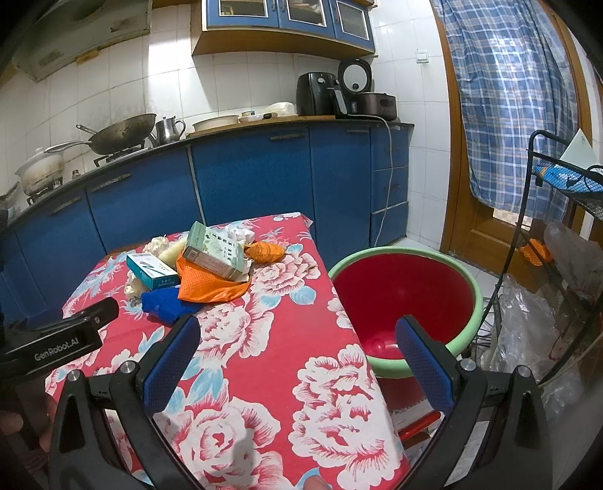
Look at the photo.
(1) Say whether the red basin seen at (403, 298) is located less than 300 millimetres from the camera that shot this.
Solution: No.
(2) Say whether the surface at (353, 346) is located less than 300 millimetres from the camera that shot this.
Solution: Yes.
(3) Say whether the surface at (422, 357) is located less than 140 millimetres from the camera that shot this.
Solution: Yes.
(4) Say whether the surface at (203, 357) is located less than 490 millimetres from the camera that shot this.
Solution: Yes.
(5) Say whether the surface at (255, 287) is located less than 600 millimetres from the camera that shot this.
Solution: Yes.
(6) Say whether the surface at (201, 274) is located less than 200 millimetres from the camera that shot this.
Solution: No.
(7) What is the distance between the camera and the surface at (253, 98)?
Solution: 1117 millimetres from the camera.
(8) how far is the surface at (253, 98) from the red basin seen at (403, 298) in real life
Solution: Around 1285 millimetres.
